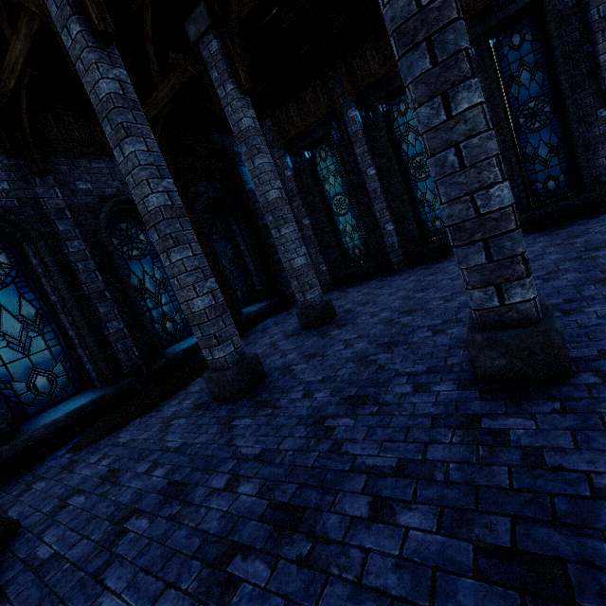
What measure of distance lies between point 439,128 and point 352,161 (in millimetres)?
8917

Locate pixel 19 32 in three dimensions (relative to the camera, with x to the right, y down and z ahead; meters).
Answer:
(-4.78, -4.56, 5.11)

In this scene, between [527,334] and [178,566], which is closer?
[178,566]

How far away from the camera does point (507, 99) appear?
27.4 feet

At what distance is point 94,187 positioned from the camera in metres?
7.36

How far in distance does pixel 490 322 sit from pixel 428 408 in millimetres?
982

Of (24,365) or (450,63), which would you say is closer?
(450,63)

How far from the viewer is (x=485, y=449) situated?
86.2 inches

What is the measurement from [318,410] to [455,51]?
3563 millimetres

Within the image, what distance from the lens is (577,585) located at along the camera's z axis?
1329 mm

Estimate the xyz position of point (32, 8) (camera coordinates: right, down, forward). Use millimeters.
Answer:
(-4126, -4488, 4625)

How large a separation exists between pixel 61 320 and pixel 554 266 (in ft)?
31.9

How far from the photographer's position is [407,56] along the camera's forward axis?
2443 millimetres

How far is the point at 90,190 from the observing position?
7270 mm

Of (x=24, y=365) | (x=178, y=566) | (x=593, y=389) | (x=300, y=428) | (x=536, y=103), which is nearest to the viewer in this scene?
(x=178, y=566)

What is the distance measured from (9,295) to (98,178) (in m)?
3.37

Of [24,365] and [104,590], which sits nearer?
[104,590]

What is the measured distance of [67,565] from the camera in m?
2.64

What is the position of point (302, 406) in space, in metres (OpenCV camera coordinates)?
(-0.01, 1.31, 3.82)

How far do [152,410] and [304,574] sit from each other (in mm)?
5084

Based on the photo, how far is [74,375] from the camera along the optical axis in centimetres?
656

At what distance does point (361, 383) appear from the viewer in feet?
12.5

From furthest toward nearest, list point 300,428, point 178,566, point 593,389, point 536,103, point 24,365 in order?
1. point 536,103
2. point 24,365
3. point 300,428
4. point 593,389
5. point 178,566
